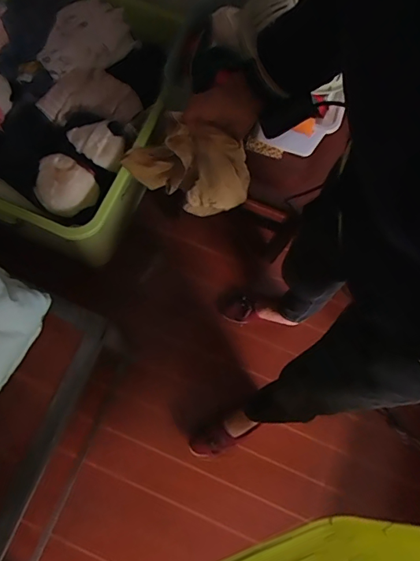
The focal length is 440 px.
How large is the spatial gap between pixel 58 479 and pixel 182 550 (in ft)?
1.181

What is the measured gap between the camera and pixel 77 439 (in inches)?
42.59

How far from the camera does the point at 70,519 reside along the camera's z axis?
1071 mm

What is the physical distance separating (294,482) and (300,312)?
45.7 centimetres

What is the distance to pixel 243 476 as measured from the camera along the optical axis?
3.850 feet

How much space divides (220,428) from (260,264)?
49.6 centimetres

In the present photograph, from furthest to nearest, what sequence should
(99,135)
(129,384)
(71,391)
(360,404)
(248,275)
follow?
1. (248,275)
2. (129,384)
3. (99,135)
4. (360,404)
5. (71,391)

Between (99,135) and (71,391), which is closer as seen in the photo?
(71,391)

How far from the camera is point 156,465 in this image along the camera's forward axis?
115.7cm

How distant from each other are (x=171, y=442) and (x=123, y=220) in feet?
2.000

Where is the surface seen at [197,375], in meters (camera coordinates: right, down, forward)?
(-0.040, 0.273, 1.270)

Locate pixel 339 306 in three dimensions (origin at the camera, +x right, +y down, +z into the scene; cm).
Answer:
(35.2, 7.1, 122.9)

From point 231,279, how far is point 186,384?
34.1 centimetres

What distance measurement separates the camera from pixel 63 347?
63.6 centimetres

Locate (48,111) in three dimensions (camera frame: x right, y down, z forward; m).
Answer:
(-0.373, -0.389, 0.966)

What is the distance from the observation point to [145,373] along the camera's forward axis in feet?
3.991

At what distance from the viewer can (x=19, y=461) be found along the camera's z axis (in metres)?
0.610

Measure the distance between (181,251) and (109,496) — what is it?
2.217ft

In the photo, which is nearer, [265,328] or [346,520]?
[346,520]

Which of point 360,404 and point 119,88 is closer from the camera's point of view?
point 360,404

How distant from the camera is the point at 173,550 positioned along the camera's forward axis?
44.18 inches

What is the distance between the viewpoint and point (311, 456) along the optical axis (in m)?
1.197

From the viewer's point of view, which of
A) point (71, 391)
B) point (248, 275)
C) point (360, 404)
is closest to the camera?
point (71, 391)
